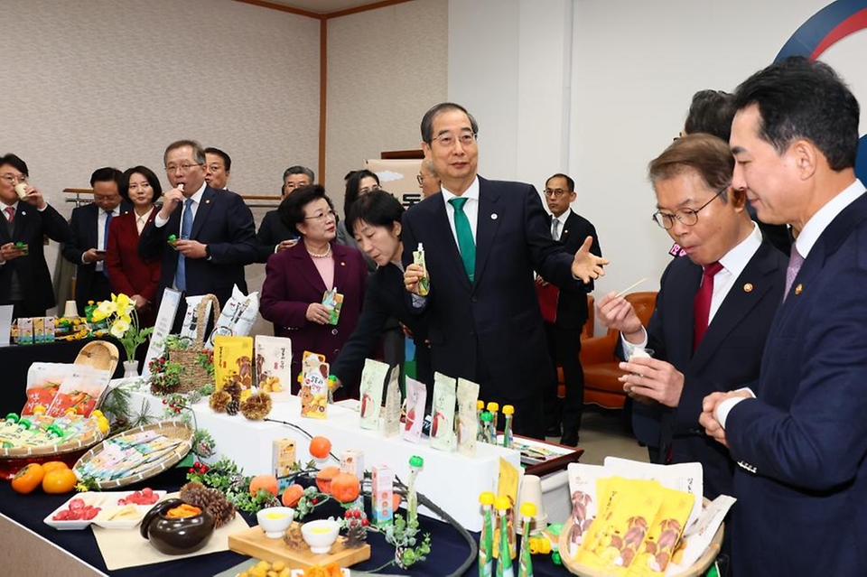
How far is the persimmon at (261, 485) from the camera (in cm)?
214.3
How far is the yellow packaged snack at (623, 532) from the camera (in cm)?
160.5
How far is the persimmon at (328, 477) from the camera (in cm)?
212.3
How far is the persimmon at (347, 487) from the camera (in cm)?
202.1
